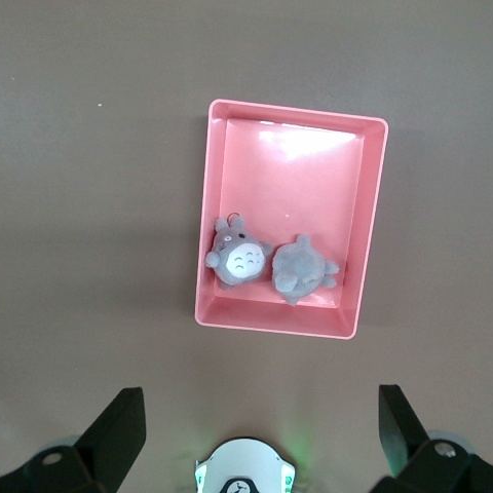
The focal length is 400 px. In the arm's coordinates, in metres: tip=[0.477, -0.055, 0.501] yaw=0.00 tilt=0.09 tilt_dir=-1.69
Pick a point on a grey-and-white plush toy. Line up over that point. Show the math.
Grey-and-white plush toy: at (236, 257)
Where the gripper would land: (281, 222)
Offset right in the picture ≈ -0.066 m
Offset up in the picture ≈ -0.042 m
Picture right, in the arm's axes = (cos(yaw), sin(yaw)) = (cos(0.00), sin(0.00)) = (1.000, 0.000)
Picture up, in the arm's axes = (-sin(yaw), cos(yaw)) = (0.000, 1.000)
Move = offset right × picture right + offset up × picture up = -0.066 × (1.000, 0.000) + (-0.042) × (0.000, 1.000) = (-0.066, -0.042) m
Goal = tip + move = (0.477, -0.055) + (-0.066, -0.042) = (0.411, -0.097) m
Distance to move = √((-0.066)² + (-0.042)²) = 0.078 m
Lined up to begin with (within 0.02 m)? 0.078 ≥ 0.02, so no
